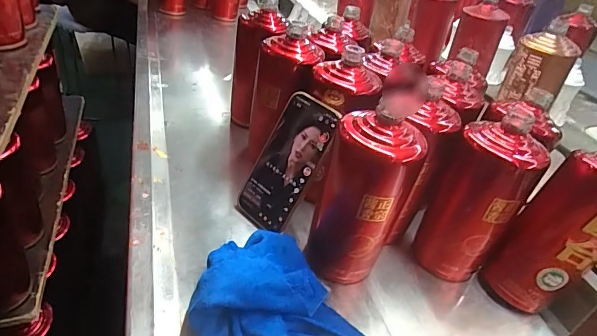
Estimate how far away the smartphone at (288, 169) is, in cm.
46.8
